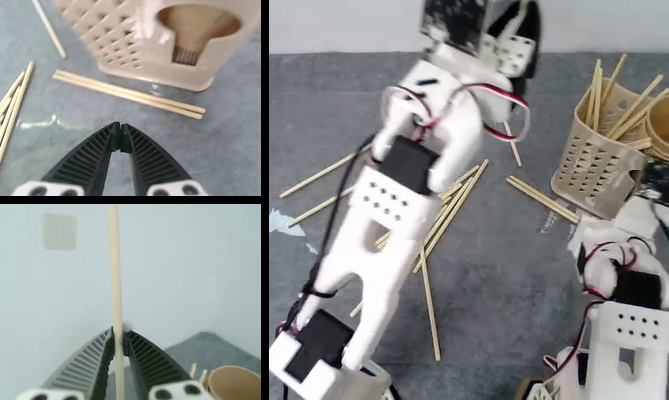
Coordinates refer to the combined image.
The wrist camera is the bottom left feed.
The estimated depth of the point at (18,364) from the camera is 40.1 centimetres.
The estimated depth of the point at (35,360) from the camera is 42.1 centimetres.
The estimated depth of the point at (40,353) from the camera is 42.2 centimetres.
As the crow flies, the point at (40,353) to the point at (18,364) is 4.7 centimetres.
